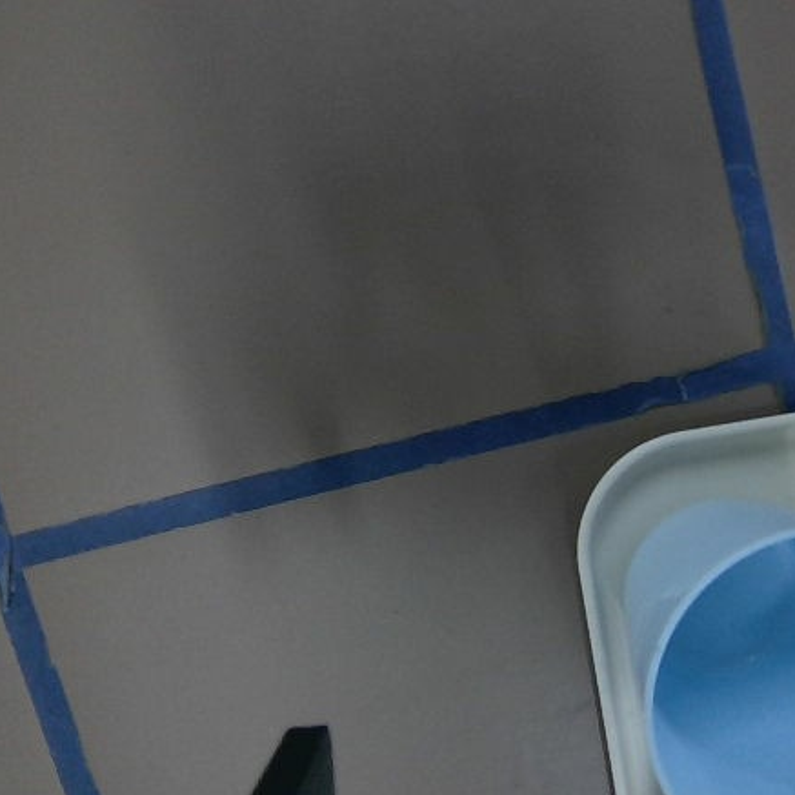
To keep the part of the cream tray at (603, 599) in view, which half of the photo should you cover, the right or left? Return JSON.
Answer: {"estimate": "left"}
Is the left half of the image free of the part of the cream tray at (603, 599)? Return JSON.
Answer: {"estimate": "yes"}
